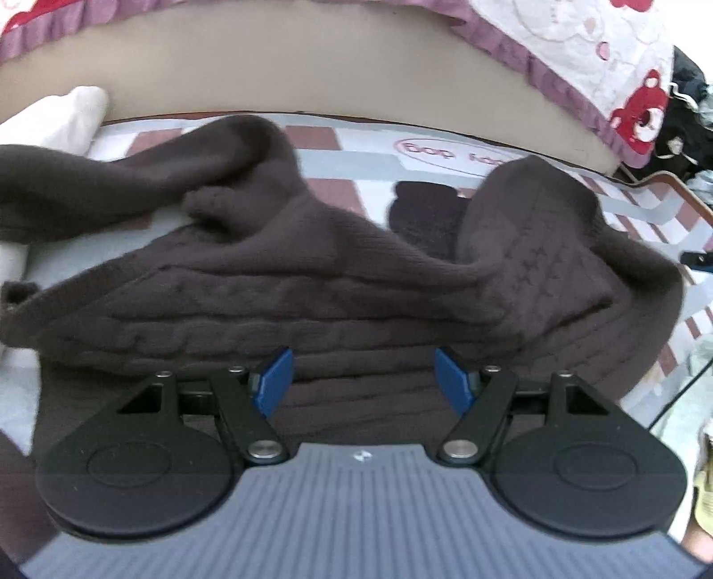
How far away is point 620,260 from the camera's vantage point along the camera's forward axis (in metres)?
0.34

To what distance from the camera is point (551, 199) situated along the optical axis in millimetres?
395

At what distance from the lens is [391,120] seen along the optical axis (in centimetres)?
48.1

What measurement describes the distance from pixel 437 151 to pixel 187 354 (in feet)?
1.36

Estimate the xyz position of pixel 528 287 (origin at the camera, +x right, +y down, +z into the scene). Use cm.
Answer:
(14.8, 0.0, 27.5)

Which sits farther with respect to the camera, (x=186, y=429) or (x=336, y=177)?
(x=336, y=177)

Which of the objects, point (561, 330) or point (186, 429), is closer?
point (186, 429)

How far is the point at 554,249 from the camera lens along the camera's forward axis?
0.33 m

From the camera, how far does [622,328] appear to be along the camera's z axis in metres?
0.28

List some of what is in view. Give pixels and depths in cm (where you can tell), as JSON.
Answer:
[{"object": "white cushion", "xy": [58, 120]}, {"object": "dark brown cable-knit sweater", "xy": [312, 285]}, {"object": "pink oval label", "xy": [428, 153], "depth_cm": 43.1}]

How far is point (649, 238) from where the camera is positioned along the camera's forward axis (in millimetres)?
503

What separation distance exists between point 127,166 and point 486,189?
0.39 metres

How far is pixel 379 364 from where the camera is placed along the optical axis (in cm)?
20.2

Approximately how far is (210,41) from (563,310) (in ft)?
1.74

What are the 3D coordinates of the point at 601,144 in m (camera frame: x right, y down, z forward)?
(0.548, -0.330, 0.572)

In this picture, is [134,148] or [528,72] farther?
[528,72]

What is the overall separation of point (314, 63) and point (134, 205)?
319 millimetres

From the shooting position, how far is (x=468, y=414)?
0.247ft
